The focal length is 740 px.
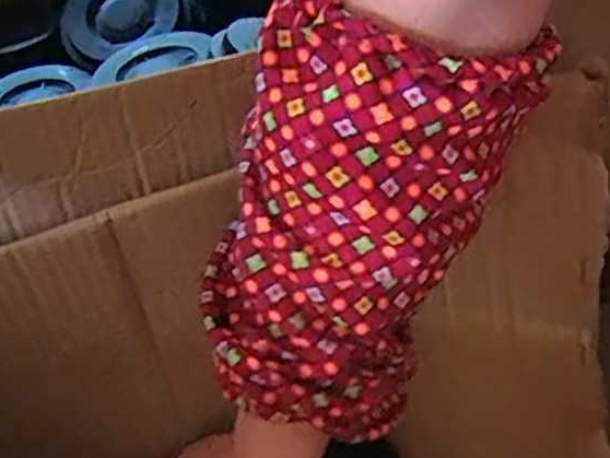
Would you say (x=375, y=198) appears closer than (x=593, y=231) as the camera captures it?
Yes

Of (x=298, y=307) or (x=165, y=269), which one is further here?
(x=165, y=269)

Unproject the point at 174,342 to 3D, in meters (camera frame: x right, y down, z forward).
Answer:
(-0.081, 0.070, 0.457)

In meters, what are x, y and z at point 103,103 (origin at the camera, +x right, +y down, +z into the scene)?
(-0.107, -0.067, 0.382)

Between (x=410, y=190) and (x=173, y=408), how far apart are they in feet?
0.835

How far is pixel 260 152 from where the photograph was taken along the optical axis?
31.6 centimetres

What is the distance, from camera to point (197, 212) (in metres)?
0.412

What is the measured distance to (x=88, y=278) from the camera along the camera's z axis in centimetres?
40.8

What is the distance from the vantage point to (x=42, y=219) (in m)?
0.417

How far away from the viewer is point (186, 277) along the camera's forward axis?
17.16 inches

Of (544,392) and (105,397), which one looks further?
(544,392)

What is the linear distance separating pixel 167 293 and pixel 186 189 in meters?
0.072

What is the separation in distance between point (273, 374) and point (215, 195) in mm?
118

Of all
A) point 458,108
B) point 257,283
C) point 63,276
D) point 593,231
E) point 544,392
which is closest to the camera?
point 458,108

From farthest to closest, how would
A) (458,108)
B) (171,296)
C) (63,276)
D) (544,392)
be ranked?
(544,392), (171,296), (63,276), (458,108)

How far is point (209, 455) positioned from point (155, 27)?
40.1 cm

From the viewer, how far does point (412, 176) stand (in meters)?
0.303

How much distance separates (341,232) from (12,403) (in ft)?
0.801

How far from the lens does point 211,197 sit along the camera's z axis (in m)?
0.409

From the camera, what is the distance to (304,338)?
0.330 meters

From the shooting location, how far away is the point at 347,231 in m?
0.308

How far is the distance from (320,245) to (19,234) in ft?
0.655

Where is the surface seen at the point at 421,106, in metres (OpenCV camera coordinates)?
(0.044, -0.047, 0.280)
